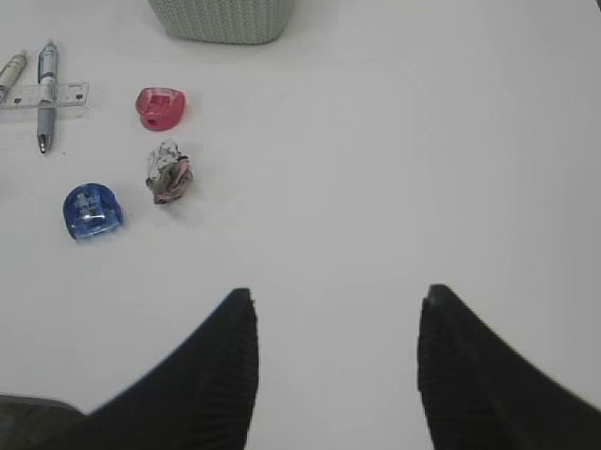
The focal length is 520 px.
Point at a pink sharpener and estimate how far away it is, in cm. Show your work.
Location: (161, 106)
Edge pixels: (137, 109), (183, 109)
Apparent size = 183 - 137 = 46 px
True size ~ 3.7 cm
Distance from the camera = focal length * true size / apparent size = 520 * 3.7 / 46 = 41.8 cm
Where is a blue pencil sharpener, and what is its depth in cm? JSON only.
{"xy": [92, 213], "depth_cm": 37.5}
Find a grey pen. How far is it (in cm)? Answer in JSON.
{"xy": [48, 56], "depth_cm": 48.7}
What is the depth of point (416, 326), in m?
0.354
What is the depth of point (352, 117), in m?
0.474
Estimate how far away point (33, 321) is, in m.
0.341
